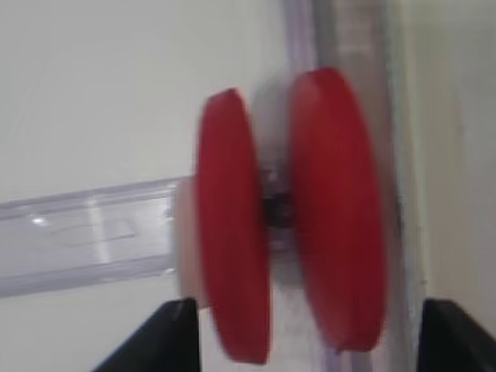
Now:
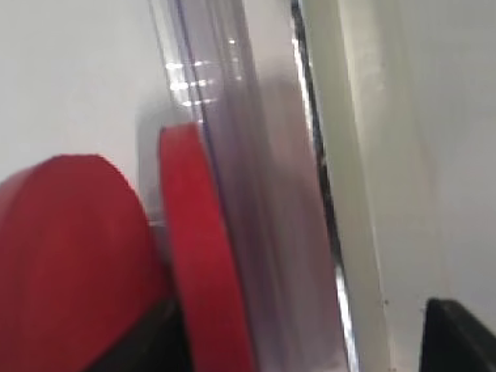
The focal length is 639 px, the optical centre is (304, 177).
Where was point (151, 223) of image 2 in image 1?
[258, 168]
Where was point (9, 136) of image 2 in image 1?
[160, 103]
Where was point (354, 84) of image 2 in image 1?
[408, 70]
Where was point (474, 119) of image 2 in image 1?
[491, 96]
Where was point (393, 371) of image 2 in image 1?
[431, 283]
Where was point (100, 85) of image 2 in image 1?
[229, 68]
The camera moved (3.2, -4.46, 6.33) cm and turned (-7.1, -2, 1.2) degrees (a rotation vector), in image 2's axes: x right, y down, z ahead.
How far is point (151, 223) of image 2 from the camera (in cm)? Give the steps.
Match in image 1: (258, 168)
Lens distortion: small
Without the rotation = (258, 168) rotated by (7.1, 2, -1.2) degrees = (279, 89)
Shift in y = 89 - 223 = -134 px
Pixels from centre = 89 - 177 = -88 px
Depth = (focal length * move down - pixels from centre * move ahead) / shift = (639 * (-4.46) - (-88) * 6.33) / (-134) = (-2849.94 - (-557.04)) / (-134) = -2292.9 / (-134) = 17.1 cm
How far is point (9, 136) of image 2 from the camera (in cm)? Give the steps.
Match in image 1: (160, 103)
Lens distortion: small
Without the rotation = (160, 103) rotated by (7.1, 2, -1.2) degrees = (178, 25)
Shift in x = 178 - 9 = 169 px
Pixels from centre = 178 - 304 = -126 px
Depth = (focal length * move right - pixels from centre * move ahead) / shift = (639 * 3.2 - (-126) * 6.33) / 169 = (2044.8 - (-797.58)) / 169 = 2842.38 / 169 = 16.8 cm
